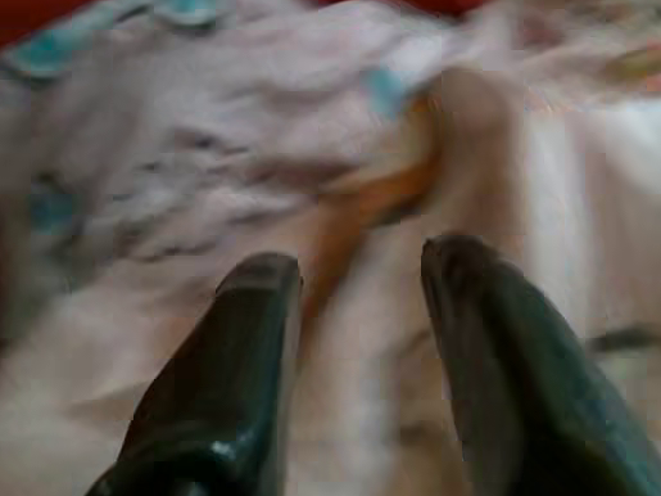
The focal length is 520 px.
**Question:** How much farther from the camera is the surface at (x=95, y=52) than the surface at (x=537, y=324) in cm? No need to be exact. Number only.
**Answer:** 26

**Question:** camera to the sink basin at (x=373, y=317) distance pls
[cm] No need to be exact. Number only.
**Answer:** not visible

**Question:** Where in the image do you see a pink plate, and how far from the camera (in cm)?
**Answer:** no pink plate visible

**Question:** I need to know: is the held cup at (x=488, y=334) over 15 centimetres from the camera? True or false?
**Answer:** no held cup in this image

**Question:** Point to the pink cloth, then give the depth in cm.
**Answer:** (x=369, y=116), 33 centimetres

